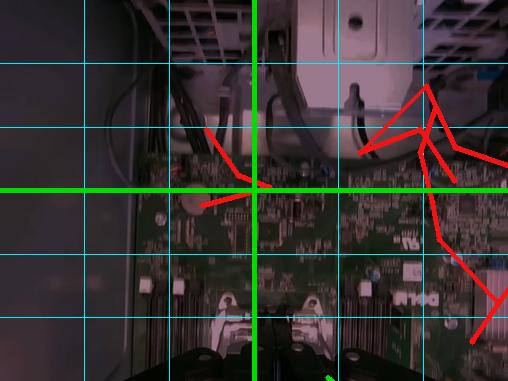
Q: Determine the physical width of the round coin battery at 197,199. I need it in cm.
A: approx. 2.1 cm
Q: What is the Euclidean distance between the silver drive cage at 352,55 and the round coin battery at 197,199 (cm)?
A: approx. 12.4 cm
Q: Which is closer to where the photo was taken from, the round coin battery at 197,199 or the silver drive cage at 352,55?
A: the silver drive cage
